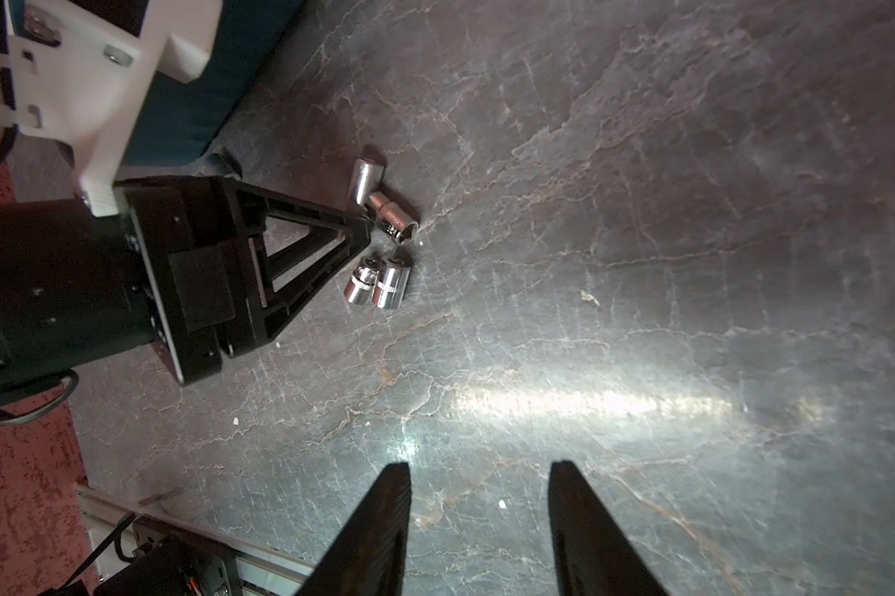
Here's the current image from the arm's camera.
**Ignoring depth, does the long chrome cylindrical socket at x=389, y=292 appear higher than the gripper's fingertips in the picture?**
Yes.

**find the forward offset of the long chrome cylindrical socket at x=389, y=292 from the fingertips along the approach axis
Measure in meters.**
0.119 m.

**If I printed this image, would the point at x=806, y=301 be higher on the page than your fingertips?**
Yes.

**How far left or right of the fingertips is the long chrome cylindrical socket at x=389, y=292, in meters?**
Left 0.050 m.

